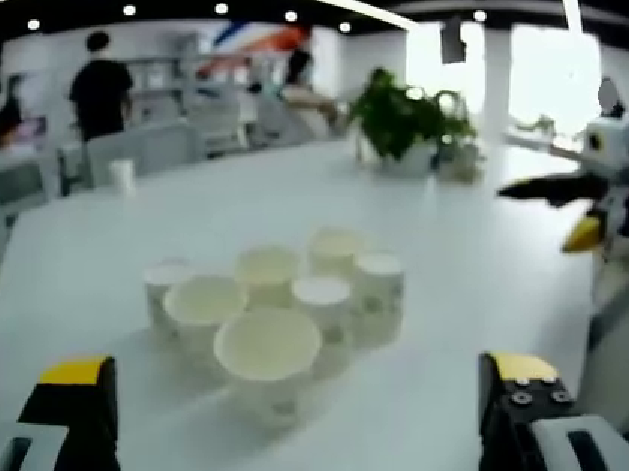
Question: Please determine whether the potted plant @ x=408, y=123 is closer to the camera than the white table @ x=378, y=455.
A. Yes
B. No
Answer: B

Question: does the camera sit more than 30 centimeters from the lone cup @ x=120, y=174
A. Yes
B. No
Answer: A

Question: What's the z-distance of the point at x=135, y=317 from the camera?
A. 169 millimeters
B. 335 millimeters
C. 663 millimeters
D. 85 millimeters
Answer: B

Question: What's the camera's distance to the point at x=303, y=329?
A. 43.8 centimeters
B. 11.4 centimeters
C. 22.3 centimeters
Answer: C

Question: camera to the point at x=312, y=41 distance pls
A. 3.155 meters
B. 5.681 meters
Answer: B

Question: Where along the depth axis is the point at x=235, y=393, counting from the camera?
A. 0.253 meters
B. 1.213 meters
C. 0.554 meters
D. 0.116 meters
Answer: A

